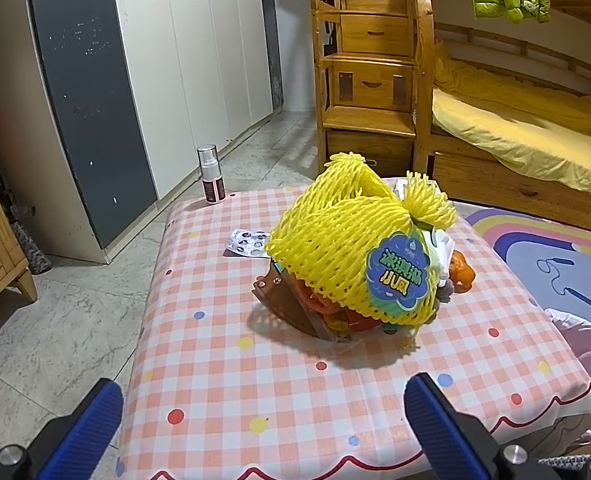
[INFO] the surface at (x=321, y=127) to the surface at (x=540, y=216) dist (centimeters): 109.7
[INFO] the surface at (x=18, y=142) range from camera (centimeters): 91.6
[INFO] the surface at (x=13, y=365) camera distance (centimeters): 76.6
